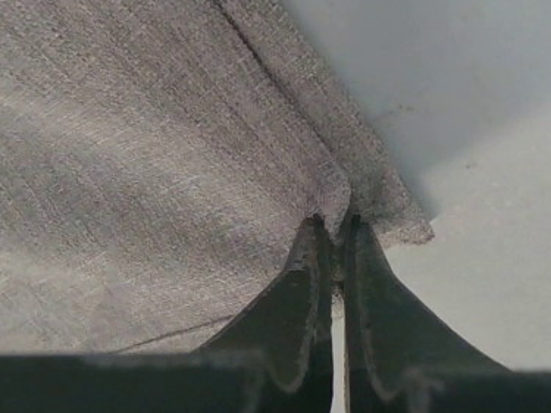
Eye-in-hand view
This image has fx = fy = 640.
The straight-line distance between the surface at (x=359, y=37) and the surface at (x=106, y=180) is 8 cm.
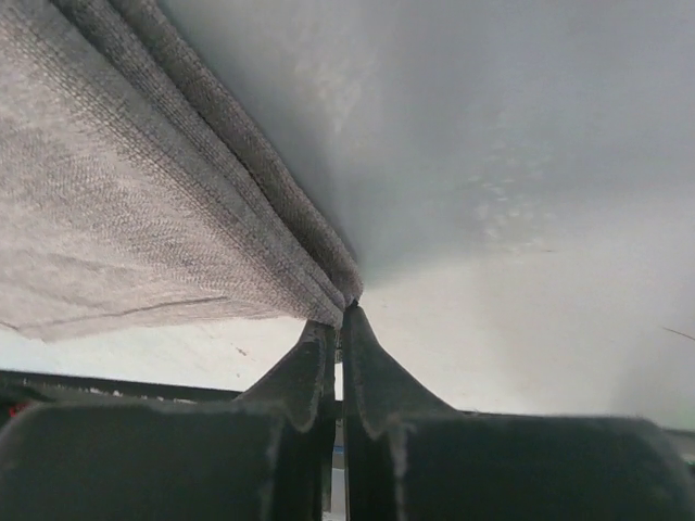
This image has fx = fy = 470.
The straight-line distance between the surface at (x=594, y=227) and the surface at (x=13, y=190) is 17 cm.
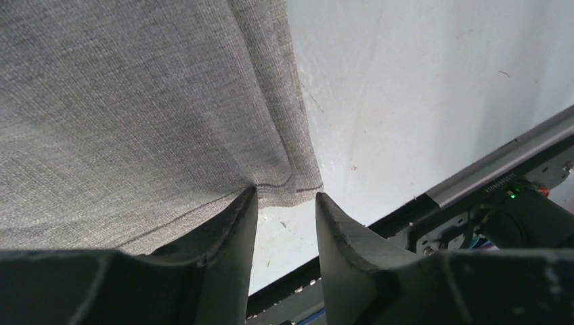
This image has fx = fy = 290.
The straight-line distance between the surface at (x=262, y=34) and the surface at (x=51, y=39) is 7 cm.
